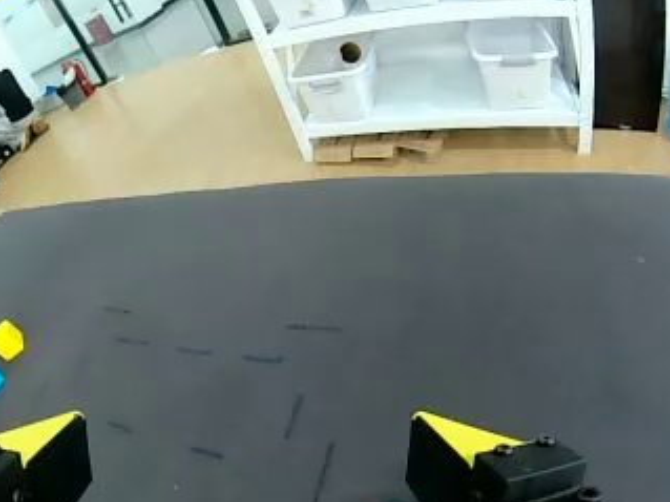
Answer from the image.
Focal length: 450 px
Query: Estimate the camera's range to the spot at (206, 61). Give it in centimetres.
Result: Close to 315.2 cm.
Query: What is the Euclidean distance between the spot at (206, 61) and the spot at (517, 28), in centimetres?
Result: I'd say 251.4 cm.
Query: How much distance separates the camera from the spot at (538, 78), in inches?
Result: Maybe 52.0 in.
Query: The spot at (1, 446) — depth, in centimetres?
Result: Close to 6.6 cm.
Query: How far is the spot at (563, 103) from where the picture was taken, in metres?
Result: Maybe 1.375 m.
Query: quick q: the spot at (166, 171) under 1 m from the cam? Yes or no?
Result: no
